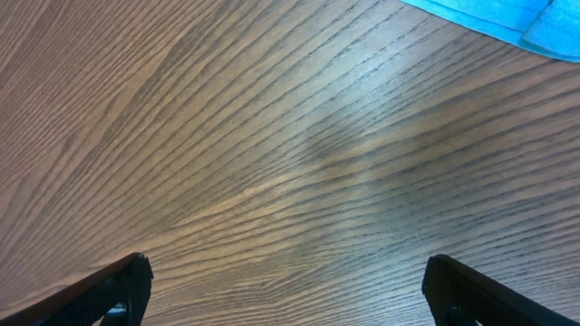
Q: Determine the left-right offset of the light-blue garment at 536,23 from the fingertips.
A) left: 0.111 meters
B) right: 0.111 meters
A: B)
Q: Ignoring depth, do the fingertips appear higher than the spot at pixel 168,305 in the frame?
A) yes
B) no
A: A)
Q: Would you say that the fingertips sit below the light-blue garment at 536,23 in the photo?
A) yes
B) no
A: A)
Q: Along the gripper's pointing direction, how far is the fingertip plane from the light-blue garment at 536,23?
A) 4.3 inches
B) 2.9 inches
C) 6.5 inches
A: B)
